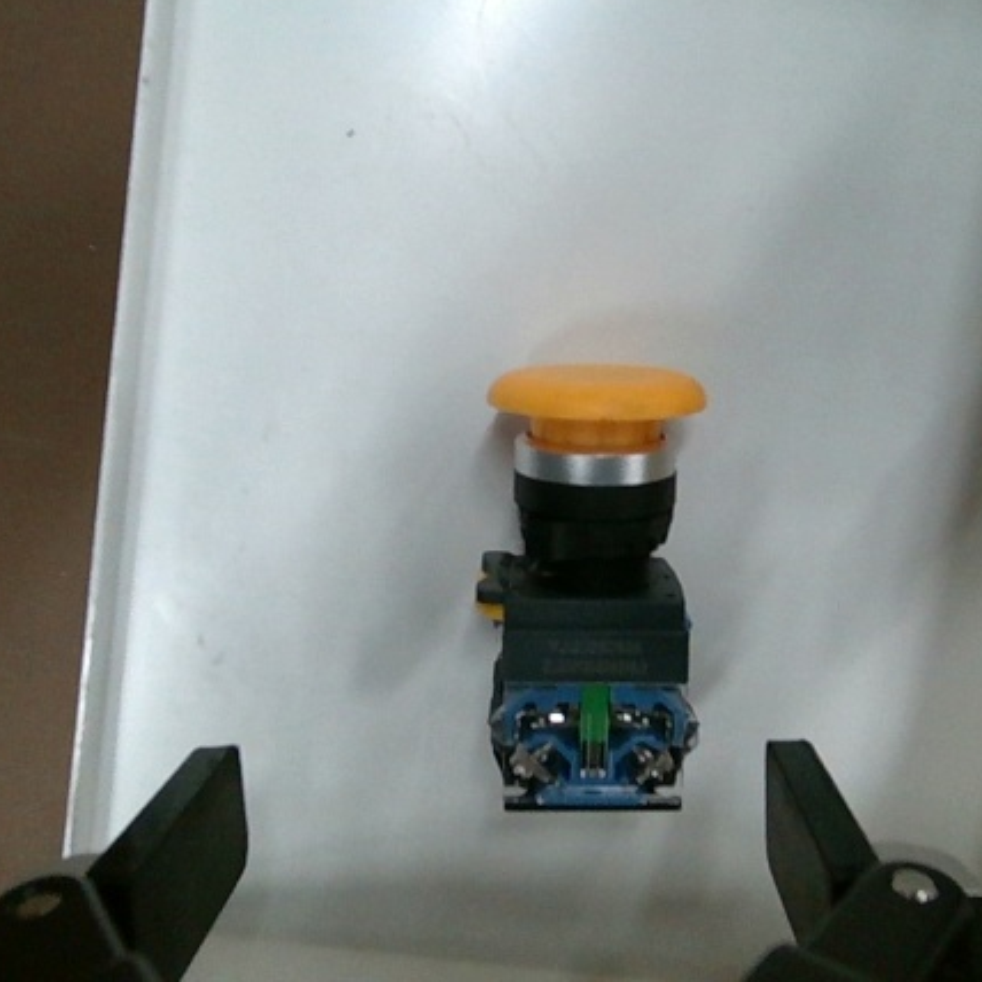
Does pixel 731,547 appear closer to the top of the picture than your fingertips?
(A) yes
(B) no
A

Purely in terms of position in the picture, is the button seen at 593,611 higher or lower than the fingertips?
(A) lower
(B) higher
B

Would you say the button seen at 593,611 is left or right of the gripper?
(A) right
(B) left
A

